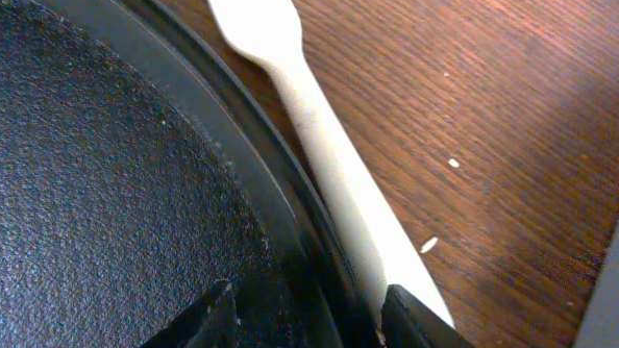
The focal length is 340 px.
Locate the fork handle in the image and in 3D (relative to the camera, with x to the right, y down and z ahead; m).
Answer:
[321, 125], at (0.004, -0.015, 0.109)

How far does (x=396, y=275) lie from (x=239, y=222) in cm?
5.0

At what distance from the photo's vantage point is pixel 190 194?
99mm

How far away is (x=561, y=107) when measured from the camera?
130 millimetres

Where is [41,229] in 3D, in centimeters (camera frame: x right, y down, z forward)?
(-7.7, 1.6, 9.6)

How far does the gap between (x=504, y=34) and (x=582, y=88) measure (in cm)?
3.7

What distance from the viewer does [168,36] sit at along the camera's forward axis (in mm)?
98

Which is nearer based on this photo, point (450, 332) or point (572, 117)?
point (450, 332)

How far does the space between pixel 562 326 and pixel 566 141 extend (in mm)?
67

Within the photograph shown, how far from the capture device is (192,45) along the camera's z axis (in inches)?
4.01

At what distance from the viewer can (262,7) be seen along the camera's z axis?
0.116 meters

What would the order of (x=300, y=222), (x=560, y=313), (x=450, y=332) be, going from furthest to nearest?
(x=560, y=313) → (x=300, y=222) → (x=450, y=332)

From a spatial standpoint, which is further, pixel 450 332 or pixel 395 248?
pixel 395 248

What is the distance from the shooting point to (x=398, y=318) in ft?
0.260

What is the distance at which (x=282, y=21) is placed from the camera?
0.117m

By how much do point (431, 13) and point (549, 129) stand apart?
63 mm

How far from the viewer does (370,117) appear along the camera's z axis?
4.69 inches

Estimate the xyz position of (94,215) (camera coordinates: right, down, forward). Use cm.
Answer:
(-6.3, 1.2, 9.8)
